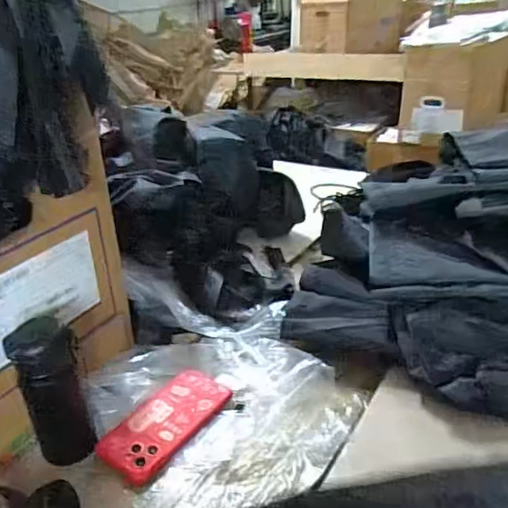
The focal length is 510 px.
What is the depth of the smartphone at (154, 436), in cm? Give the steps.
Edges: (115, 471), (209, 376)
Real size across the view ≈ 15.8 cm
Size in the image = √((209 − 115)² + (471 − 376)²) = 134 px
Distance from the camera = focal length × real size ÷ size in the image = 510 × 15.8 ÷ 134 = 60.1 cm
